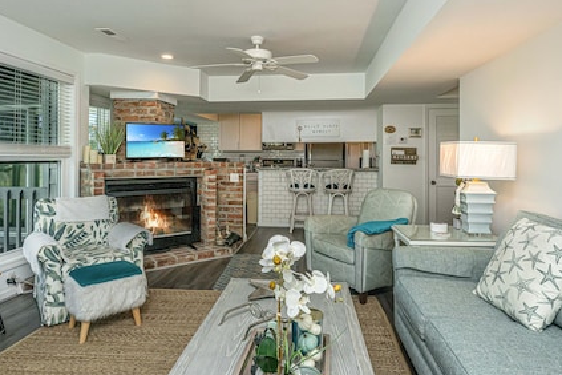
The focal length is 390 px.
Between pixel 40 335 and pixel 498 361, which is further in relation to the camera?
pixel 40 335

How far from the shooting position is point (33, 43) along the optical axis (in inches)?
131

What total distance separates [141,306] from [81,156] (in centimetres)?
206

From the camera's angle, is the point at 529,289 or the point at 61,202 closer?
the point at 529,289

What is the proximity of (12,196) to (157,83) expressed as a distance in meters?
2.04

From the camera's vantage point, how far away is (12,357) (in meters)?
2.24

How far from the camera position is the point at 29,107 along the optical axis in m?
3.42

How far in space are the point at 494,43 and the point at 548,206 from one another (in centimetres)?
115

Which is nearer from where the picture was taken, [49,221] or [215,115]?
[49,221]

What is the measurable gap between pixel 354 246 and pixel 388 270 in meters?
0.35

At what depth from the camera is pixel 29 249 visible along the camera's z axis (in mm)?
2775

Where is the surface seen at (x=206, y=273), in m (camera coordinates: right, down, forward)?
(-0.79, 0.88, 4.06)

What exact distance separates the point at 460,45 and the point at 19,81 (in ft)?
12.1

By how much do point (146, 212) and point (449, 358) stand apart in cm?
366

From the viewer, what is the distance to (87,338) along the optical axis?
2504 mm

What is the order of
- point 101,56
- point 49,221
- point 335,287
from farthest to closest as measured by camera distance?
point 101,56 → point 49,221 → point 335,287

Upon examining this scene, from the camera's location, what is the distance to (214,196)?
4904 mm

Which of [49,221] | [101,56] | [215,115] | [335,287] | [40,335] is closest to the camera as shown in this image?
[335,287]

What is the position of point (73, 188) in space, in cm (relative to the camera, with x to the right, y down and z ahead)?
(-224, 1, 401)

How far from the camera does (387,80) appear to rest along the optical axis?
4.12m

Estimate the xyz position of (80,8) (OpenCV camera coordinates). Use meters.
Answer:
(-1.58, -1.41, 2.84)

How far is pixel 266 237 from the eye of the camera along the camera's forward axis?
5887 millimetres

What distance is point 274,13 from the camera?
3.06m
